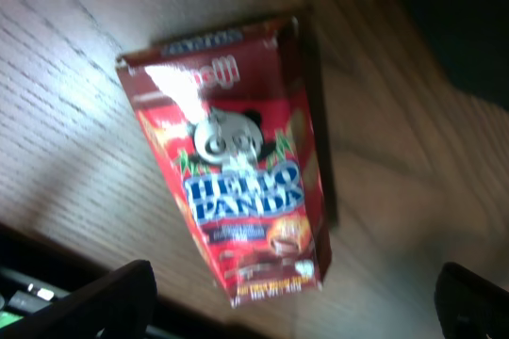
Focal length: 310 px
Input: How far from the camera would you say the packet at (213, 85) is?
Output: It's 11.9 cm away.
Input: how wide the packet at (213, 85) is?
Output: About 7.4 cm.
